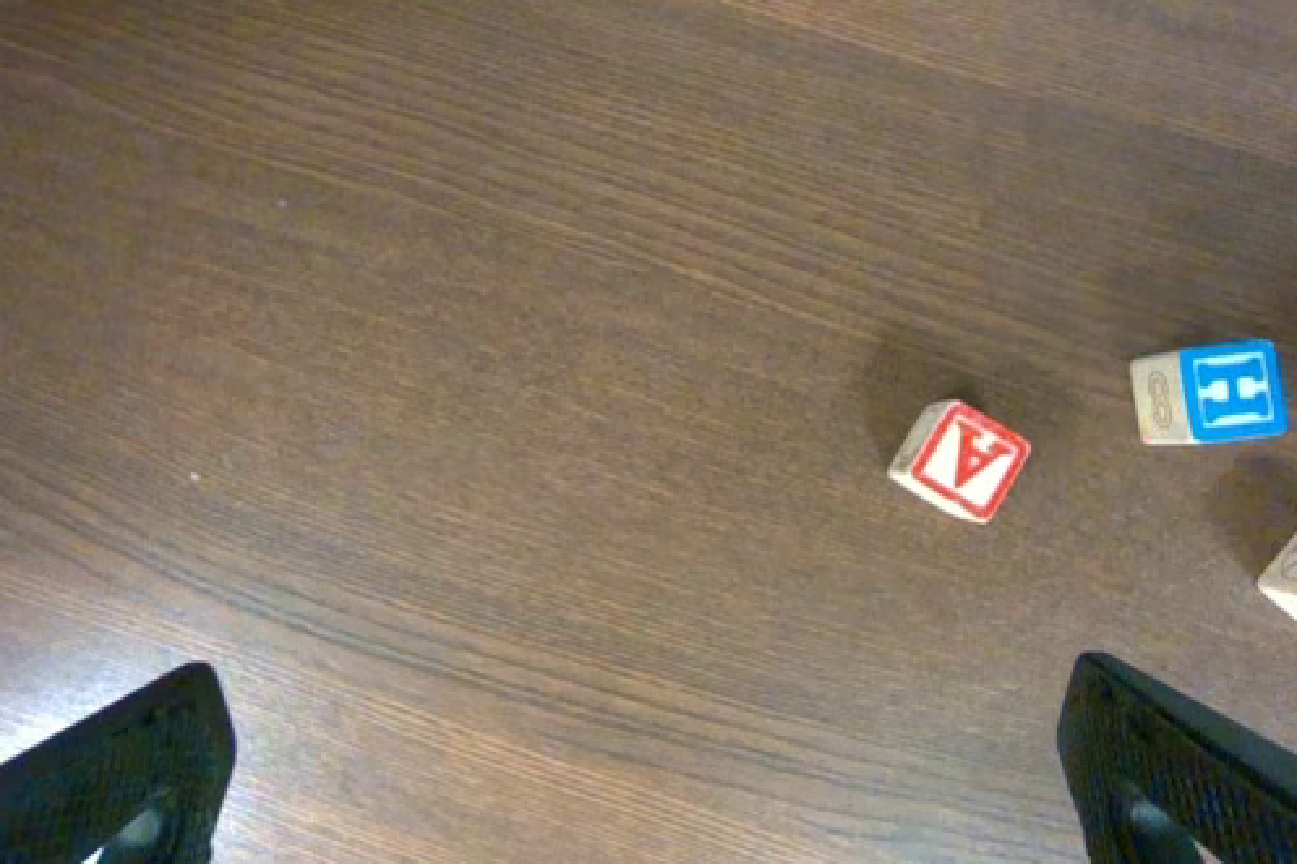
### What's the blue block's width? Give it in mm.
approximately 31 mm

